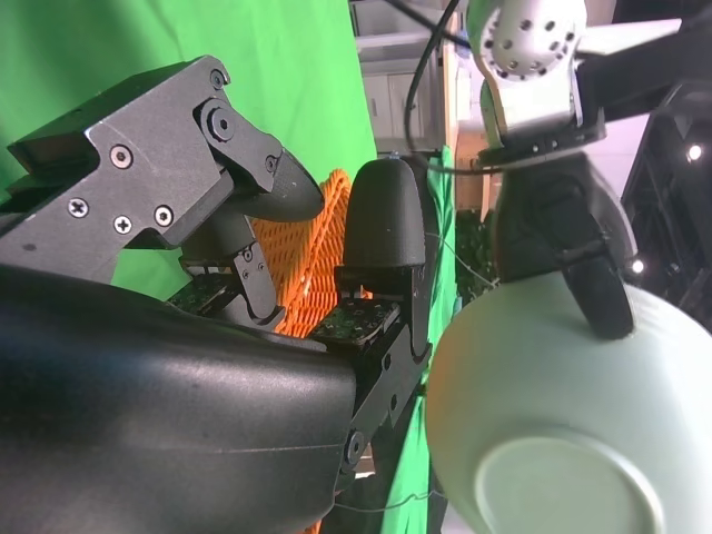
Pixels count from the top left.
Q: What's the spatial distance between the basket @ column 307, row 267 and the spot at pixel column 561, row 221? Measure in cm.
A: 16.4 cm
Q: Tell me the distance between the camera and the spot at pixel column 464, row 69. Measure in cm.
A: 204.0 cm
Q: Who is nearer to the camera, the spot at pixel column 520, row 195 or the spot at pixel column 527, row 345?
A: The spot at pixel column 527, row 345
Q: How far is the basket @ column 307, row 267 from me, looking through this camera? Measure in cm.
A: 29.7 cm
